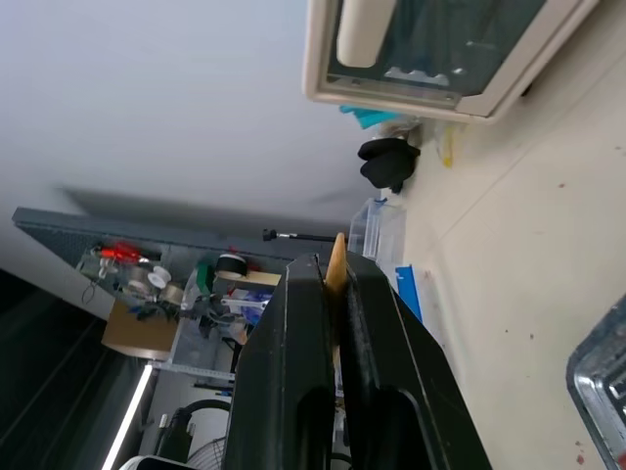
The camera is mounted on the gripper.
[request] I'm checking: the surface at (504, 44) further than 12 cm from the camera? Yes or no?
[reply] Yes.
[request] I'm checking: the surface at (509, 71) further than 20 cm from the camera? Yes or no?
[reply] Yes.
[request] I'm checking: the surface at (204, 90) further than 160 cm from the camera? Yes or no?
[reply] No.
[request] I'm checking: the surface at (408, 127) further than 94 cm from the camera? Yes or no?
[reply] No.
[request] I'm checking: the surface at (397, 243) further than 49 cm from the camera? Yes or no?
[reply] Yes.
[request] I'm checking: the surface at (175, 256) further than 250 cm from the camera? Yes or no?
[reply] No.
